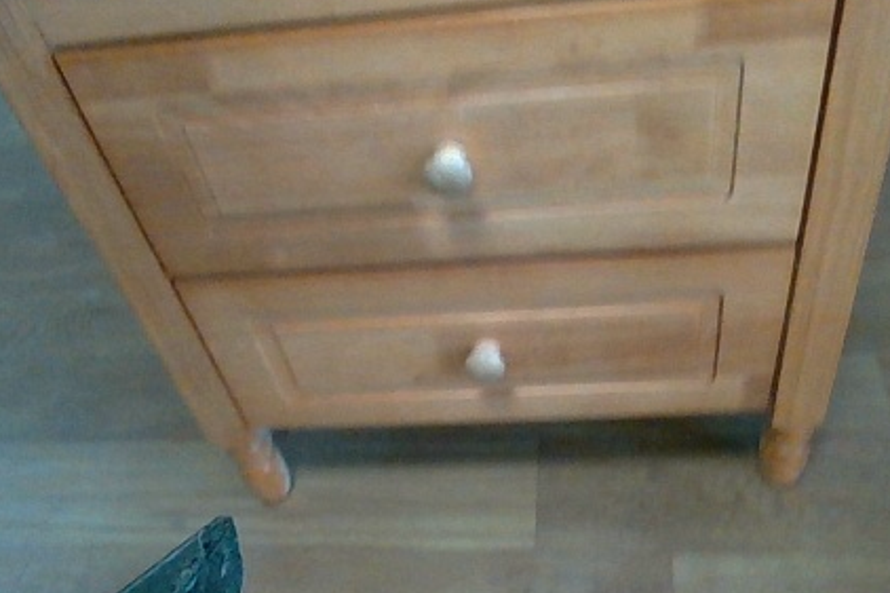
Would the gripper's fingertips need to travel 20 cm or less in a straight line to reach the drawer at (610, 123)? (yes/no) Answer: No.
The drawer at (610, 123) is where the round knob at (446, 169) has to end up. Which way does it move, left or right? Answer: Right.
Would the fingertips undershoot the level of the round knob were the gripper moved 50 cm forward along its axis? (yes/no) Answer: No.
